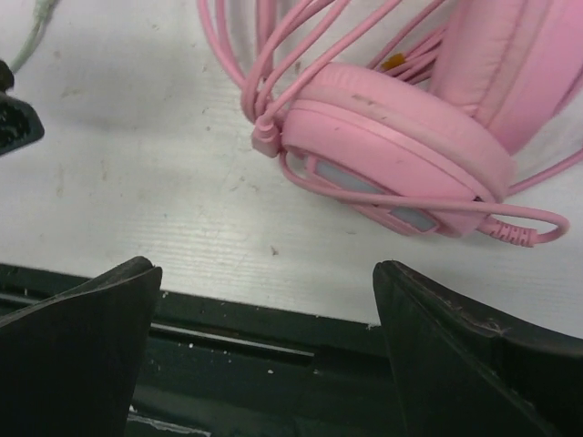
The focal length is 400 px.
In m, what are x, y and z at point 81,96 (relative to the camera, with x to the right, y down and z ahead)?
(-0.143, -0.083, 0.260)

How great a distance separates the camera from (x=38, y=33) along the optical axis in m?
0.259

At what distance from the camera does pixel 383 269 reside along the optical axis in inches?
5.47

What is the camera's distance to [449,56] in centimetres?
15.5

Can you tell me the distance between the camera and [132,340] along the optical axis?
0.396ft

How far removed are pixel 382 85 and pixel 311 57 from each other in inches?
4.13

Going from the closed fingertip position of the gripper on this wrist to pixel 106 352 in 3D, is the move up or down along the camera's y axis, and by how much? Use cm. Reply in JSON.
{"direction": "down", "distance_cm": 1.7}

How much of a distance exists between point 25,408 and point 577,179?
0.273 meters

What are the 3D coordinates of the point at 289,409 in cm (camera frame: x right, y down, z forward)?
(-0.2, 12.8, 26.6)

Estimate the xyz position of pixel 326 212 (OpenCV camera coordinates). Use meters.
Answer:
(0.022, -0.004, 0.250)

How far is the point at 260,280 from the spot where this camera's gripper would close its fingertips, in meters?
0.114

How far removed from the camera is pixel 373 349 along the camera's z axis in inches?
10.19

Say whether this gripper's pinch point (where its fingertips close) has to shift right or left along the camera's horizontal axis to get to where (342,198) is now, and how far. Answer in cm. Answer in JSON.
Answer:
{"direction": "right", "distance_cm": 3.2}

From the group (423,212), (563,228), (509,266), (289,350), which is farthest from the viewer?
(289,350)

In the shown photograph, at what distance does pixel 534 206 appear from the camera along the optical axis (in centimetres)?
23.6

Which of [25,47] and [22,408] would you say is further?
[25,47]

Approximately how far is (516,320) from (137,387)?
0.267 meters

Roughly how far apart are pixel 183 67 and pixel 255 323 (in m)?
0.174

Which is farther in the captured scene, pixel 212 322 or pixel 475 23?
pixel 212 322

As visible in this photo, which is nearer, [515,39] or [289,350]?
[515,39]

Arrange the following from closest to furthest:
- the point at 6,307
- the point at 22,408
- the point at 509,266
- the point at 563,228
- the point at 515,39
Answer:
the point at 22,408 → the point at 515,39 → the point at 563,228 → the point at 509,266 → the point at 6,307

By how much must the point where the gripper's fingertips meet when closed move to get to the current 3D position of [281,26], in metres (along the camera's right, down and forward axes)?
(0.006, -0.098, 0.015)

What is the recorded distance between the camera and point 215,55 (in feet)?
0.810

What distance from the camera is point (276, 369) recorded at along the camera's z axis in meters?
0.265

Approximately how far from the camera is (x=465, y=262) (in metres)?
0.244

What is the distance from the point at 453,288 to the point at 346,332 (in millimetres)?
72

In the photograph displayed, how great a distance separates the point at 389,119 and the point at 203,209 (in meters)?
0.151
